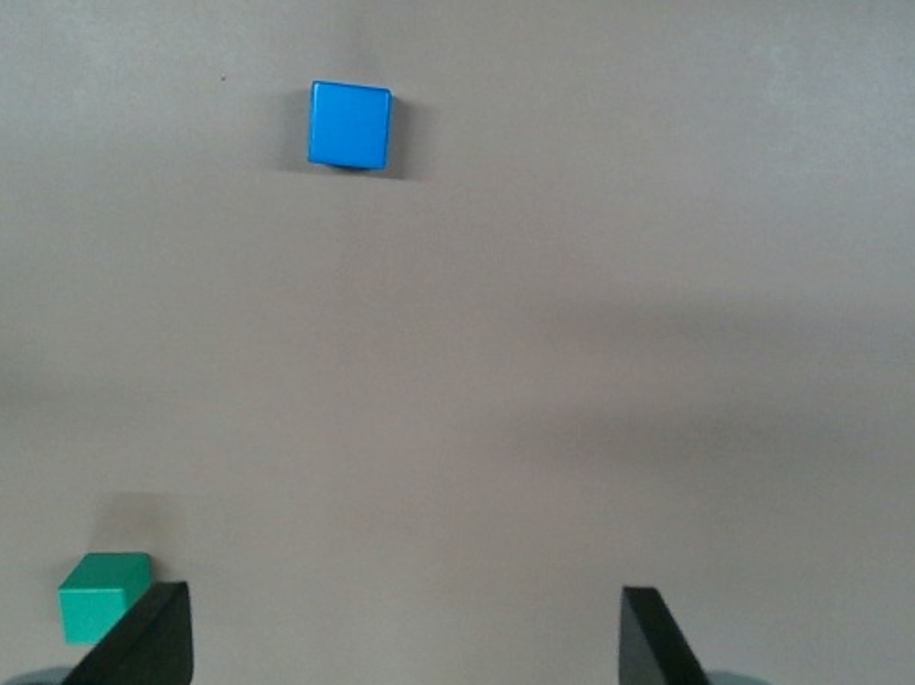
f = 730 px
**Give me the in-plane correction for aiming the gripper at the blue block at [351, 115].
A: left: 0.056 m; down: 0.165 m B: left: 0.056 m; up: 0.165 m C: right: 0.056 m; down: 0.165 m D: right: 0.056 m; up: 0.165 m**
B

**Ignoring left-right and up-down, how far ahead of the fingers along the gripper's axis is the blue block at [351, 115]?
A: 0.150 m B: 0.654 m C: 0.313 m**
C

